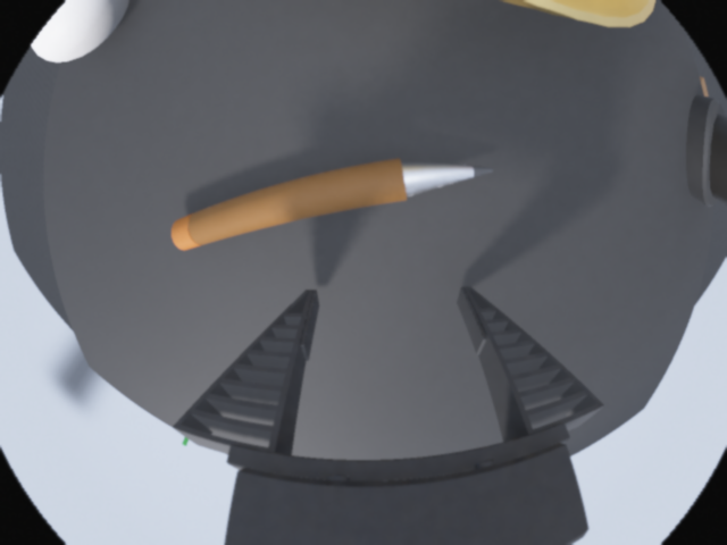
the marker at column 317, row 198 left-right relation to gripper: Left.
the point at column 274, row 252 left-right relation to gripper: Left.
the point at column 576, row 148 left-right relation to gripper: Right.
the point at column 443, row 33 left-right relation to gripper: Right.
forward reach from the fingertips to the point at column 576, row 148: 0.5 centimetres.
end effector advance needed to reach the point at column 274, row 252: 0.8 centimetres.
